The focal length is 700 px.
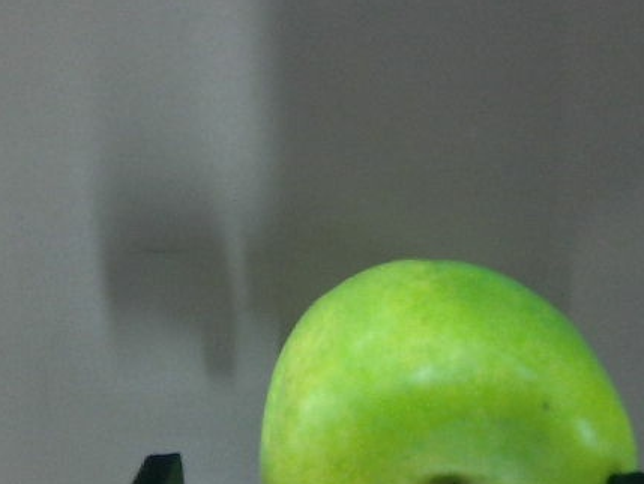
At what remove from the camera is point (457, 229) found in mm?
184

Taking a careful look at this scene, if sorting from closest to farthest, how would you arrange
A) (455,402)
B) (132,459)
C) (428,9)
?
(455,402) < (428,9) < (132,459)

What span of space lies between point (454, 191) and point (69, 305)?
0.11m

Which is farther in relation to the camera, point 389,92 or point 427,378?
point 389,92

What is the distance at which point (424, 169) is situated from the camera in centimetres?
18.1

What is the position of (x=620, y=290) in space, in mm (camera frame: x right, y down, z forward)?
(82, 13, 189)

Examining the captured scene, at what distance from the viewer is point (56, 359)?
0.19 m

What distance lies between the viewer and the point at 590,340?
0.19 metres

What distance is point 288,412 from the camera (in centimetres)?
13.9

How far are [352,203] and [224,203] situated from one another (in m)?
0.03

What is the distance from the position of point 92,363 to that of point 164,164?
0.06 m

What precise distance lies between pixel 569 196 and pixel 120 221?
11.8 centimetres

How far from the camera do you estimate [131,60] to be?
17.3cm

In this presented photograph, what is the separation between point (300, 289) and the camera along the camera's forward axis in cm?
18.8

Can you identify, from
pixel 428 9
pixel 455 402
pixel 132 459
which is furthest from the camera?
pixel 132 459

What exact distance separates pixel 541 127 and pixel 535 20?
2.7 cm

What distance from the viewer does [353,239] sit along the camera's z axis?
18.4 centimetres

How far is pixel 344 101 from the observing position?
0.18m

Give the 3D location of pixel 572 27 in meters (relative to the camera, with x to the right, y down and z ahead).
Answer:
(0.064, -0.054, 0.173)

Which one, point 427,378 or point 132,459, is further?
point 132,459

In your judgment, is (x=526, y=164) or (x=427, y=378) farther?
(x=526, y=164)

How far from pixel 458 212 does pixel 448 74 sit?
3.6cm

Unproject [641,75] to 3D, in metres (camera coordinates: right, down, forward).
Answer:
(0.082, -0.043, 0.176)
